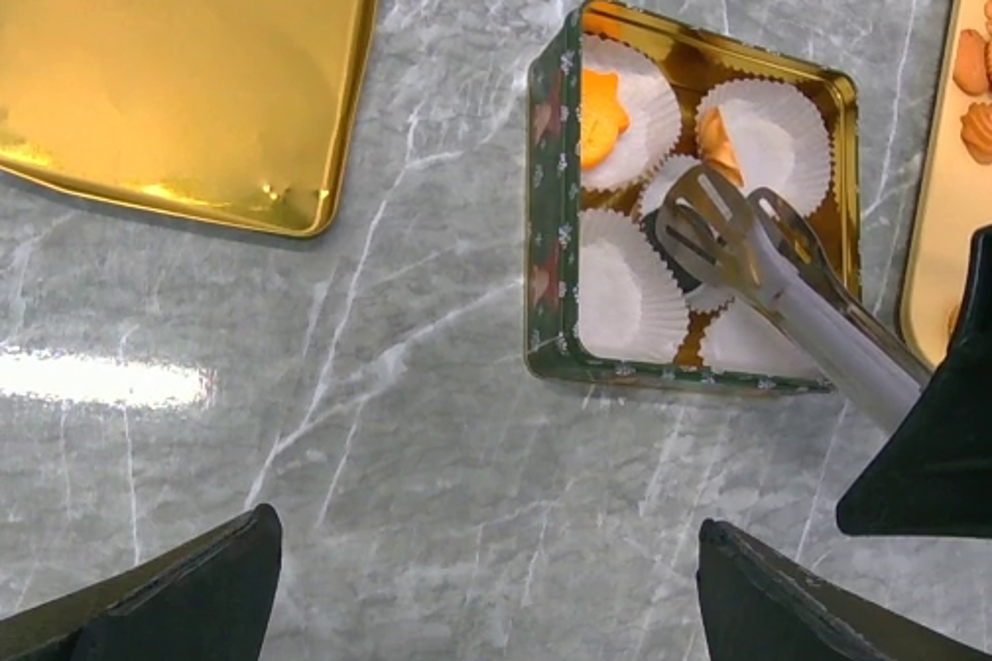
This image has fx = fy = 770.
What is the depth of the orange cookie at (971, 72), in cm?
53.3
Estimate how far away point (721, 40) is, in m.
0.387
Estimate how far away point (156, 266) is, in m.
0.317
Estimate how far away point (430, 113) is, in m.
0.369
